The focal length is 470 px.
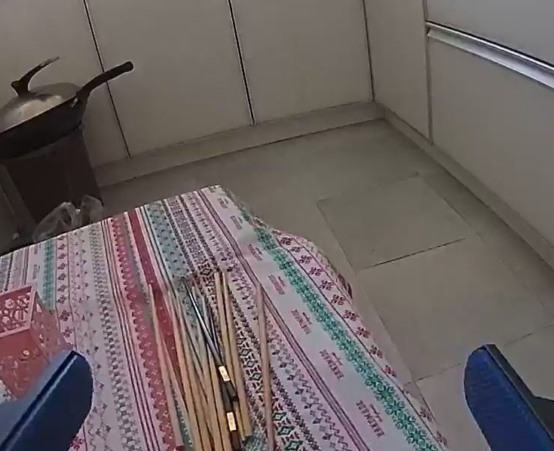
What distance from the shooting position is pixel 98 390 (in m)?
0.439

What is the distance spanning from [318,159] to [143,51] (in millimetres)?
601

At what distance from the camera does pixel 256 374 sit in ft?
1.420

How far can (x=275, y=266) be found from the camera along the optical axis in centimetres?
56.5

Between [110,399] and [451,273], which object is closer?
[110,399]

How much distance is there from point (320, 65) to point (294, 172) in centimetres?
35.1

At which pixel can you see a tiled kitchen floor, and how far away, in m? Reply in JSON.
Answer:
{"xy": [438, 239], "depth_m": 0.958}

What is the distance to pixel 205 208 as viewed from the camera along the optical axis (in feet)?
2.292

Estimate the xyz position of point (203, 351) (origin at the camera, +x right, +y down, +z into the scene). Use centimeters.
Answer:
(-7.6, 13.0, 46.2)

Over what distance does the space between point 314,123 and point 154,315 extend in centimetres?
108.0

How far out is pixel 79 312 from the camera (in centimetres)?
54.2

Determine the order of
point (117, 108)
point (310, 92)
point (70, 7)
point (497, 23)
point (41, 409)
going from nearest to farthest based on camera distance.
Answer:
point (41, 409)
point (497, 23)
point (70, 7)
point (117, 108)
point (310, 92)

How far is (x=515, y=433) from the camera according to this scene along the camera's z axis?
8.0 centimetres

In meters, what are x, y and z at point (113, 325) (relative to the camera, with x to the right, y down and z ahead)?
(-0.194, 0.119, 0.520)

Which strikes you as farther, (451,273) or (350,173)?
(350,173)

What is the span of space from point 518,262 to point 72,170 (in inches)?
42.38

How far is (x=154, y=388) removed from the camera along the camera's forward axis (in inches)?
17.10

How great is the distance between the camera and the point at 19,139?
97.6cm
